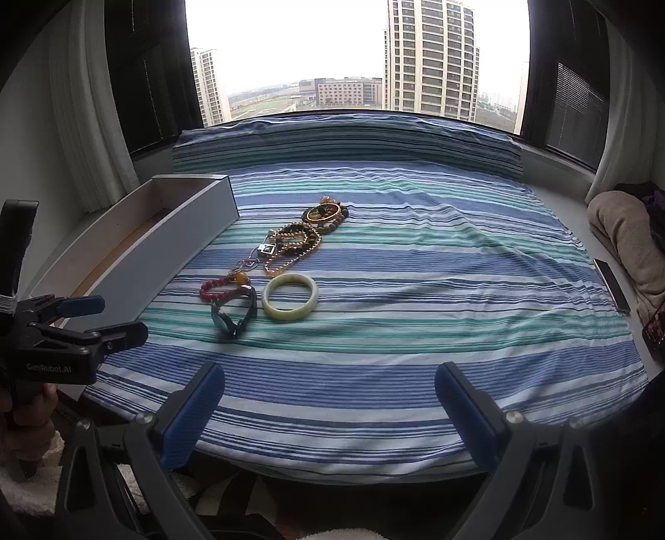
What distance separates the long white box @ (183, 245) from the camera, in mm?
I'd estimate 355 millimetres.
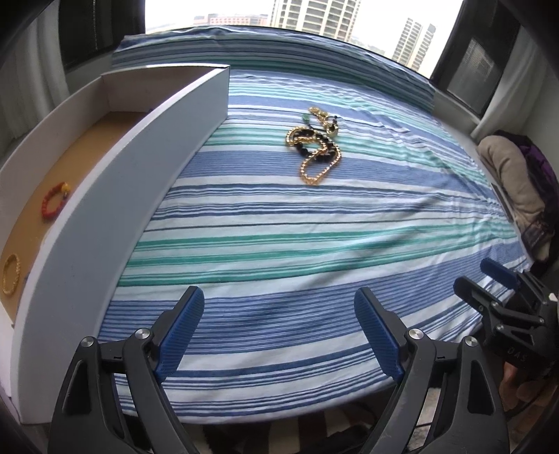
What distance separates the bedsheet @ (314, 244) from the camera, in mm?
I'd estimate 203 millimetres.
